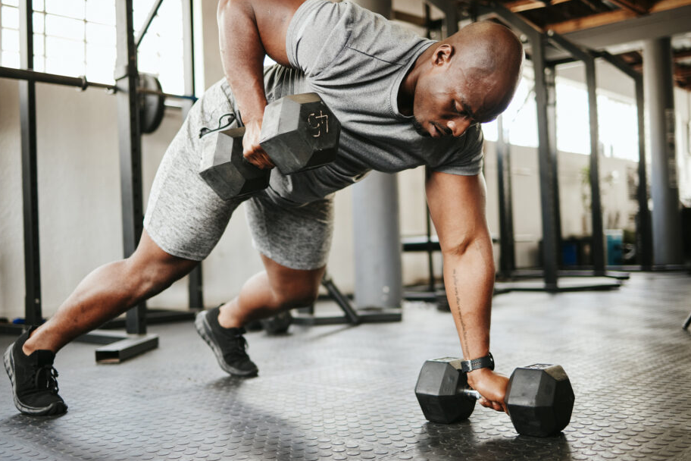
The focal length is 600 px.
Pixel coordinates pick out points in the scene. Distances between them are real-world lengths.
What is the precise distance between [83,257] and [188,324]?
0.86 m

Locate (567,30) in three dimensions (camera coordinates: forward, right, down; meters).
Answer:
(6.94, 2.53, -2.27)

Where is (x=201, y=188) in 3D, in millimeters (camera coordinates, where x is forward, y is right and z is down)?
(1365, -327, -96)

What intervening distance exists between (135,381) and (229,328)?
346mm

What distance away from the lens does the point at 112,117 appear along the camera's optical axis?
386 centimetres

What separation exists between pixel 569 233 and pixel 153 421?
9.17m

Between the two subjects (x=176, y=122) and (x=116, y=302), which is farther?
(x=176, y=122)

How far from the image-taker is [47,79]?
2.62 meters

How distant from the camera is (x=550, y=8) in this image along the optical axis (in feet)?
22.4

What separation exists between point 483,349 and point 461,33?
2.07 ft

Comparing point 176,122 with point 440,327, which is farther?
point 176,122

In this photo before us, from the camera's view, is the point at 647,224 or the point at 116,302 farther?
the point at 647,224

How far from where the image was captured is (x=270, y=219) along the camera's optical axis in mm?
1563

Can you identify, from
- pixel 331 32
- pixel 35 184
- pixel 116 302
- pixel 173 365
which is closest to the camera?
pixel 331 32

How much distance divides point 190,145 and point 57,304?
267cm

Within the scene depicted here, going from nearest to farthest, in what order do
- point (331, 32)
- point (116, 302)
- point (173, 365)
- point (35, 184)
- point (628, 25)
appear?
point (331, 32) → point (116, 302) → point (173, 365) → point (35, 184) → point (628, 25)

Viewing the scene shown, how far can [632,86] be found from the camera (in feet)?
38.9

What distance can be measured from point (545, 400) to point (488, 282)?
27 centimetres

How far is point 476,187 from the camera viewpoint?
1324 mm

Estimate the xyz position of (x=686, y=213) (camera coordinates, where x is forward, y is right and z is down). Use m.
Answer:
(8.22, 4.57, -0.23)

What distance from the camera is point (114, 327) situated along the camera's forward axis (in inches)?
131

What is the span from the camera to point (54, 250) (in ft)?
11.8

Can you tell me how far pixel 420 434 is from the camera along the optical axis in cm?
119
